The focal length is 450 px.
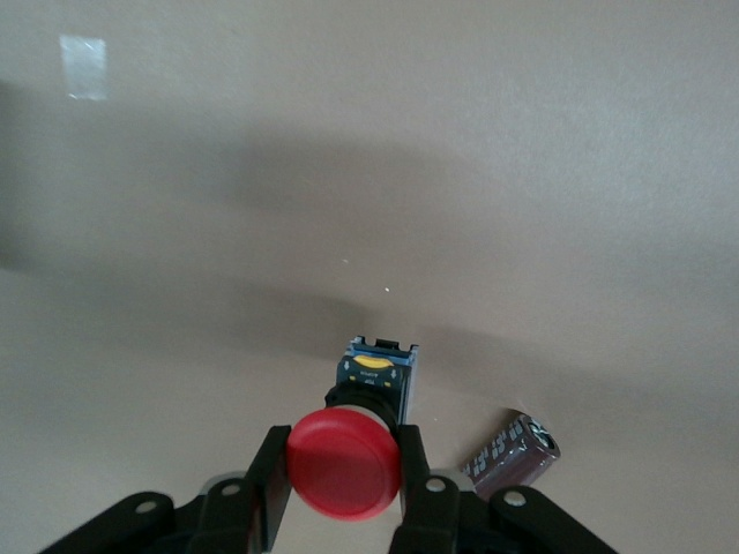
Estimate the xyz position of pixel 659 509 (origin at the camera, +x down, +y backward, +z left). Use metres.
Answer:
(0.138, -0.269, -0.174)

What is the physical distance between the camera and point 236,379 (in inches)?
10.98

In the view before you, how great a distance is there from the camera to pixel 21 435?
0.314m

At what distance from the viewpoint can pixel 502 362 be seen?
0.254 m

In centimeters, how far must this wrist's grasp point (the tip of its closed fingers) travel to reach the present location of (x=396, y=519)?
16.6

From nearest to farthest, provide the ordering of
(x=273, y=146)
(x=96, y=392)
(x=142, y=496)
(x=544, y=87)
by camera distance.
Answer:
(x=142, y=496) < (x=544, y=87) < (x=273, y=146) < (x=96, y=392)

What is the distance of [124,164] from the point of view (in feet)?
0.811

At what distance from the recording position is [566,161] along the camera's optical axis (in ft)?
0.720

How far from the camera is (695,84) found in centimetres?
20.3

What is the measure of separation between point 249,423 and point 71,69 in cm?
22.5

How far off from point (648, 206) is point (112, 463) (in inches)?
14.60

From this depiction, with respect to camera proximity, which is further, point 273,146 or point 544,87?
point 273,146

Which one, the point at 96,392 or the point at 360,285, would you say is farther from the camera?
the point at 96,392

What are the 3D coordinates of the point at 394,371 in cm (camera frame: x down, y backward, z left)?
(3.4, -17.2, -0.8)

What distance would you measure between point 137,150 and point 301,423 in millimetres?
188

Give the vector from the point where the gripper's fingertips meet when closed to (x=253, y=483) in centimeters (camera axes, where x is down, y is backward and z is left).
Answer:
(-0.7, 4.3, 2.2)

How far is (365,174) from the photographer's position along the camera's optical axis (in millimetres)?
233

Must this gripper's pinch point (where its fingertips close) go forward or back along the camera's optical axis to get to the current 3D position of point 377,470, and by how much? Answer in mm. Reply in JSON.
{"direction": "back", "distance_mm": 28}

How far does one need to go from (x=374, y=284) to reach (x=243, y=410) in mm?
121

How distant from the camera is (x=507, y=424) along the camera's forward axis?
0.265 metres

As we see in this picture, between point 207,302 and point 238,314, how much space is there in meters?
0.020

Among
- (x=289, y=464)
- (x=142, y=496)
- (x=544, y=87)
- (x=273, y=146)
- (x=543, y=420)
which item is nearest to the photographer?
(x=142, y=496)

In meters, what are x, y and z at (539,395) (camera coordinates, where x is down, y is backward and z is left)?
(0.065, -0.257, -0.096)

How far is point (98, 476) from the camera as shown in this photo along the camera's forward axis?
316mm

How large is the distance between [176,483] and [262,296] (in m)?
0.159

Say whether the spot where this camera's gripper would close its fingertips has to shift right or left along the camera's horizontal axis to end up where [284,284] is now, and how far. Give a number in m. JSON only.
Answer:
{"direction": "left", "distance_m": 0.040}

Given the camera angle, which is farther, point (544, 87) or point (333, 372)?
point (333, 372)
